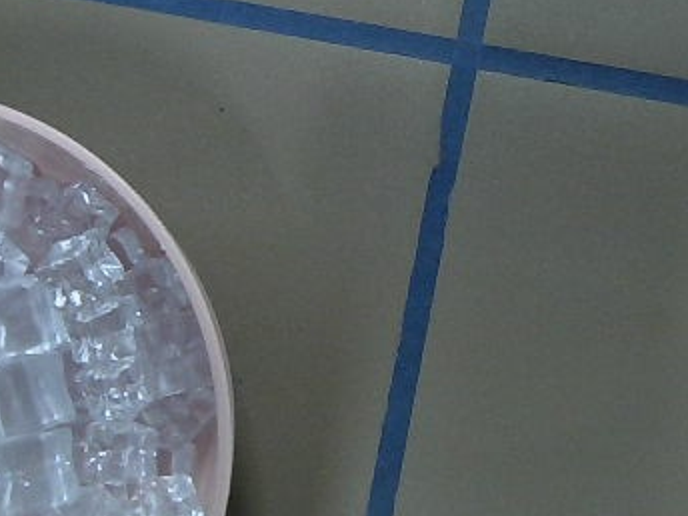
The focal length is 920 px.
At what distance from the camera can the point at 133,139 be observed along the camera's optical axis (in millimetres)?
366

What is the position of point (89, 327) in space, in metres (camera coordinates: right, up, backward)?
(-0.083, -0.022, -0.310)

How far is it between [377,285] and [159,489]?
0.11 metres

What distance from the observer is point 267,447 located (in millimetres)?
360

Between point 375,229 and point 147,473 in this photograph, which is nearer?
point 147,473

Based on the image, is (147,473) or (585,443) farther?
(585,443)

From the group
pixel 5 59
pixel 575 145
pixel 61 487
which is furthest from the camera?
pixel 5 59

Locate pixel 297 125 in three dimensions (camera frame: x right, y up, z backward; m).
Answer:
(-0.018, 0.052, -0.359)

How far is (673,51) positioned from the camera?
343 millimetres

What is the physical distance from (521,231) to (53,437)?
180mm

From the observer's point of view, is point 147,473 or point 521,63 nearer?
point 147,473

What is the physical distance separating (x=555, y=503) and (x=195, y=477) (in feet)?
0.44

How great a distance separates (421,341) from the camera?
1.161 ft

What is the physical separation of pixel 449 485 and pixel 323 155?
135 millimetres

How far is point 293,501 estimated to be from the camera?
35.9 cm

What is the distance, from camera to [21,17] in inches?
14.59

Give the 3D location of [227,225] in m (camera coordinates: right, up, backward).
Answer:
(-0.045, 0.013, -0.362)

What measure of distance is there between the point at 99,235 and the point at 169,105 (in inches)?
2.95

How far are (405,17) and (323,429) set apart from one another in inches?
6.37

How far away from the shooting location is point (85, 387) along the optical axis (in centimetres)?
31.2

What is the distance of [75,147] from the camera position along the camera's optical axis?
26.7 centimetres

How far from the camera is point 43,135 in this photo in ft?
0.88

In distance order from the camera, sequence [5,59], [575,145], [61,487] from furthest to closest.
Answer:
1. [5,59]
2. [575,145]
3. [61,487]
